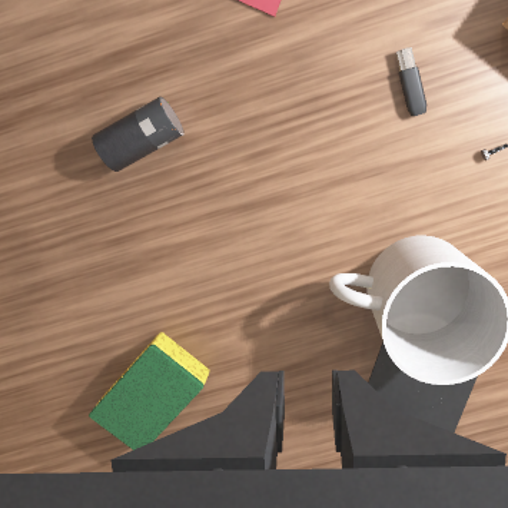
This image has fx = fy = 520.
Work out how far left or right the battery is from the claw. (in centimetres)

12.6 centimetres to the left

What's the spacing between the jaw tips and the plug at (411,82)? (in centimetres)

About 30.8 centimetres

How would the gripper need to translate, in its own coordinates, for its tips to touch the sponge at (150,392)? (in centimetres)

13.1 centimetres to the left, 14.2 centimetres down, 25.2 centimetres forward

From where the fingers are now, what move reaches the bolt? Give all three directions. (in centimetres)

15.0 centimetres to the right, 5.6 centimetres up, 28.0 centimetres forward

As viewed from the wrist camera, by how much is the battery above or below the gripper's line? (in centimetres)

7.0 centimetres up

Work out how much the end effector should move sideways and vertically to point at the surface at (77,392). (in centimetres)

20.8 centimetres to the left, 16.0 centimetres down

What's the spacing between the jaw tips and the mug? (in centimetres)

About 31.1 centimetres

